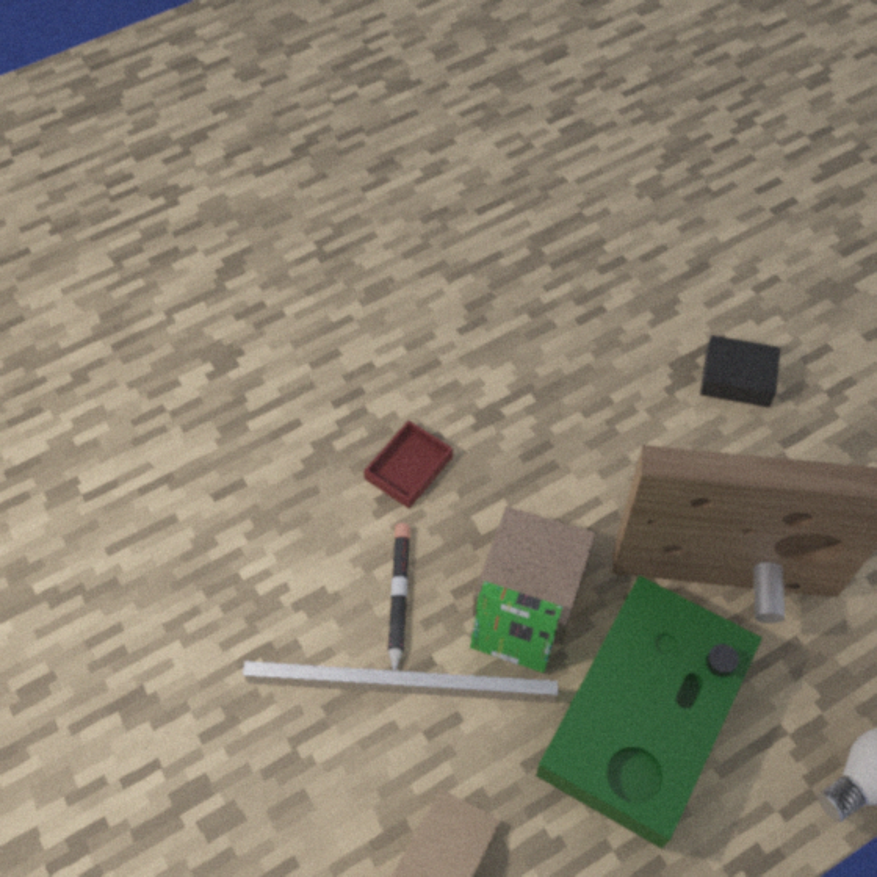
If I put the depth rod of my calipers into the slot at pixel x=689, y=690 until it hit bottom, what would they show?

2 cm

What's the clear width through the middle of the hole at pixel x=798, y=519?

2 cm

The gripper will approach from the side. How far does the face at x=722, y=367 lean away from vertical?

90°

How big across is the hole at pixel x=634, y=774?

4 cm

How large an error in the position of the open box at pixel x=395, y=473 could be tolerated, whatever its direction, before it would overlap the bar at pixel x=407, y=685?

16 cm

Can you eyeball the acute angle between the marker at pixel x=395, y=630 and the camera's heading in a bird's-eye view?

4°

